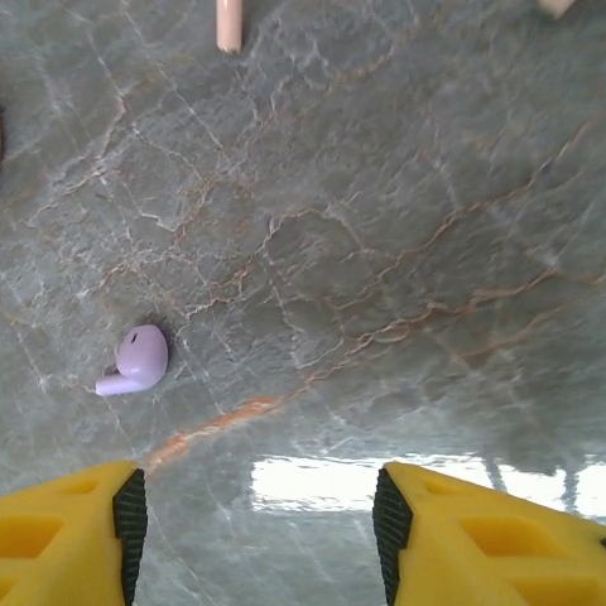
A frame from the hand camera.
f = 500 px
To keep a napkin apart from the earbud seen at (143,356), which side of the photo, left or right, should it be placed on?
Right

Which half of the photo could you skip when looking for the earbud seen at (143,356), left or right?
Right

